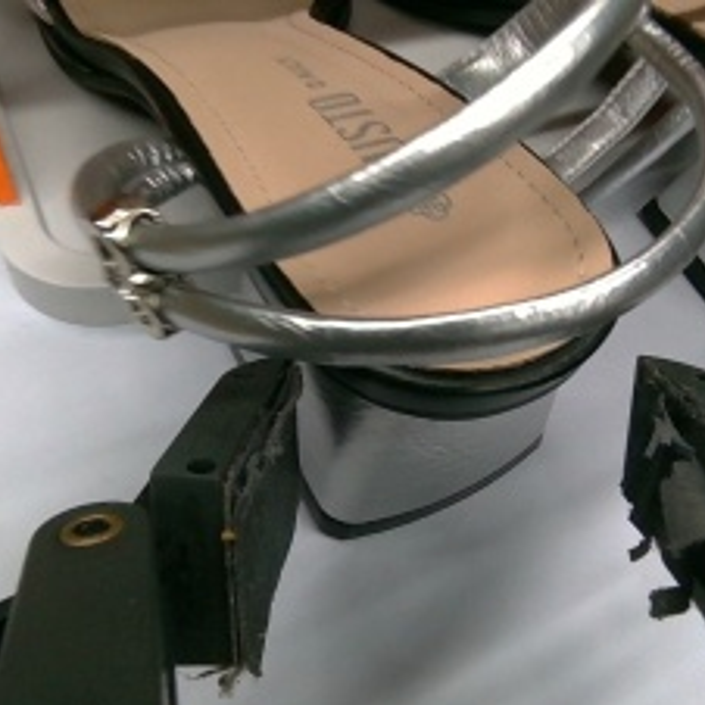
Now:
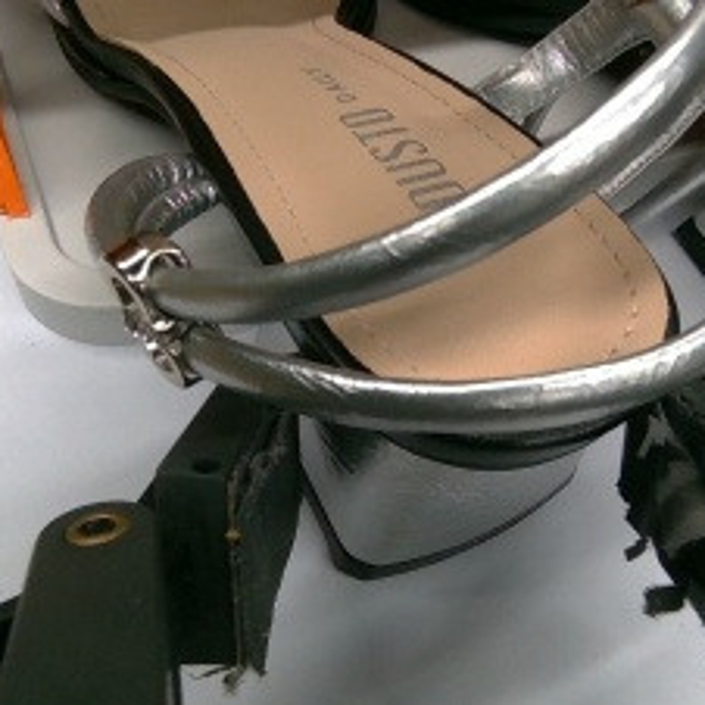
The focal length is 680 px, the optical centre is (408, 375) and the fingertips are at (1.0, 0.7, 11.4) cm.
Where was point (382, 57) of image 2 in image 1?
[351, 48]
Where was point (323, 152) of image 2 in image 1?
[292, 134]
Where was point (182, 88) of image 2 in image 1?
[162, 79]
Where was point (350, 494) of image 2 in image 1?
[330, 459]
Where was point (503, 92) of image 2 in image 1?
[466, 77]
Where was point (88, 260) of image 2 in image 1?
[77, 241]
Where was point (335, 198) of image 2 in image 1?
[303, 174]
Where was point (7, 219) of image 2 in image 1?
out of view
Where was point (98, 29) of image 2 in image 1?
[81, 26]
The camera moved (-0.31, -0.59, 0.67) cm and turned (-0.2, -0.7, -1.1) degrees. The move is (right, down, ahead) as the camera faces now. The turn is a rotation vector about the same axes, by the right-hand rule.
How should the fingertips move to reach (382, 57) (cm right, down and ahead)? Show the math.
Same point in image 1: (351, 48)
Lens distortion: small
Without the rotation = (351, 48) rotated by (0.2, 0.7, 1.1) degrees = (366, 44)
Parallax in x = 366 − 382 = -16 px
Pixels from centre = 366 − 408 = -42 px
Depth = (focal length × move right − pixels from centre × move ahead) ÷ parallax = (680 × (-0.31) − (-42) × 0.67) ÷ (-16) = (-210.8 − (-28.14)) ÷ (-16) = -182.66 ÷ (-16) = 11.4 cm
Right of the camera = (x − centre x) × depth ÷ focal length = (382 − 408) × 11.4 ÷ 680 = -0.4 cm
Down from the camera = (y − centre y) × depth ÷ focal length = (57 − 375) × 11.4 ÷ 680 = -5.3 cm
From the fingertips = (right, down, depth) − fingertips = (-0.4, -5.3, 11.4) − (1.0, 0.7, 11.4) = (-1.4, -6.0, 0.0) cm
Between the fingers? no
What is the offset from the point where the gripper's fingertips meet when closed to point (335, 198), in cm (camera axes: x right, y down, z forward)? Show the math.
Same point in image 1: (303, 174)
Lens distortion: small
Without the rotation = (303, 174) rotated by (0.2, 0.7, 1.1) degrees = (315, 170)
Parallax in y = 170 − 198 = -28 px
Pixels from centre = 170 − 375 = -205 px
Depth = (focal length × move down − pixels from centre × move ahead) ÷ parallax = (680 × (-0.59) − (-205) × 0.67) ÷ (-28) = (-401.2 − (-137.35)) ÷ (-28) = -263.85 ÷ (-28) = 9.4 cm
Right of the camera = (x − centre x) × depth ÷ focal length = (335 − 408) × 9.4 ÷ 680 = -1.0 cm
Down from the camera = (y − centre y) × depth ÷ focal length = (198 − 375) × 9.4 ÷ 680 = -2.4 cm
From the fingertips = (right, down, depth) − fingertips = (-1.0, -2.4, 9.4) − (1.0, 0.7, 11.4) = (-2.0, -3.1, -2.0) cm
Between the fingers? no
